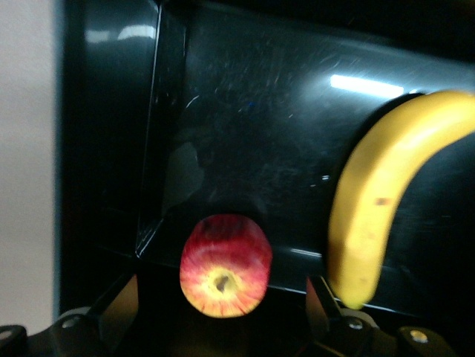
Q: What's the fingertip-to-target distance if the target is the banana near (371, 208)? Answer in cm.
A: 11.6 centimetres
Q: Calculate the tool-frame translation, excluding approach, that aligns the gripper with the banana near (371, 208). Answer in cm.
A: 10.1 centimetres to the right / 4.0 centimetres up
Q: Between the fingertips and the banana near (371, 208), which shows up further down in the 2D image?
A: the fingertips
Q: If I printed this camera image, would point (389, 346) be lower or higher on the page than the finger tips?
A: lower
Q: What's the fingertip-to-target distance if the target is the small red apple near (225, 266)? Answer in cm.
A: 2.7 centimetres
